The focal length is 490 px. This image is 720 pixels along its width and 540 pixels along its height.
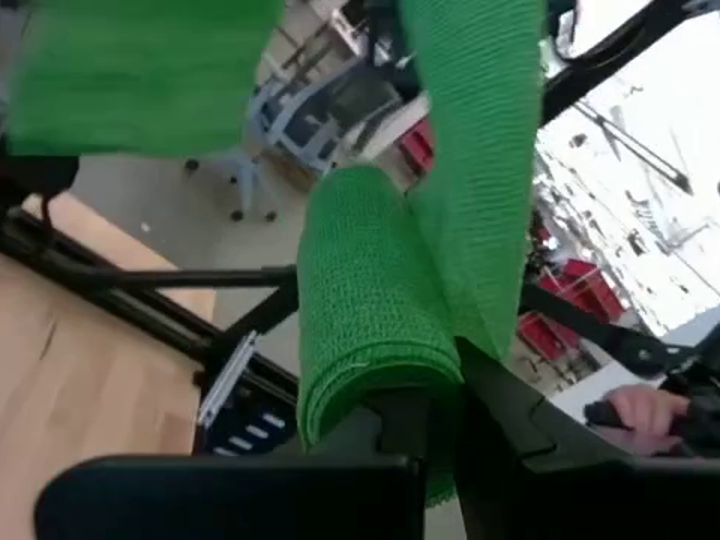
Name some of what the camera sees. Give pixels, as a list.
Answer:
- flat strip [479, 135]

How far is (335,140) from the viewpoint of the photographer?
2926 millimetres

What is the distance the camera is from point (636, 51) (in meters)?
0.555

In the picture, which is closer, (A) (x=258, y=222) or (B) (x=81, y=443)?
(B) (x=81, y=443)

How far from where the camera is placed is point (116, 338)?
69.0 cm

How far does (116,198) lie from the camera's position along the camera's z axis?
7.142ft

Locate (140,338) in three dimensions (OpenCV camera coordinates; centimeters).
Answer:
(-32.1, 10.0, 72.6)

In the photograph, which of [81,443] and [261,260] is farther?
[261,260]

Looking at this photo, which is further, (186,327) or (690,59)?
(690,59)

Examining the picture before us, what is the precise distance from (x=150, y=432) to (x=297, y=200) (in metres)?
3.265

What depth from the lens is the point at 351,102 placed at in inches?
112.65

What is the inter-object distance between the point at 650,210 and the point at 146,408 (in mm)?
4459

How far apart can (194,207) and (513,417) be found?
2.723 metres

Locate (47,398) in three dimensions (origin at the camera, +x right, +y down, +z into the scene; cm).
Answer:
(-35.4, 14.6, 56.3)

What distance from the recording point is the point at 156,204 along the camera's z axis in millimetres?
2378

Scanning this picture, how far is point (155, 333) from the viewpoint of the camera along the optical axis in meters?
0.744

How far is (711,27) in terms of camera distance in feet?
9.355

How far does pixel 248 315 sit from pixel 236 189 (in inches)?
98.48
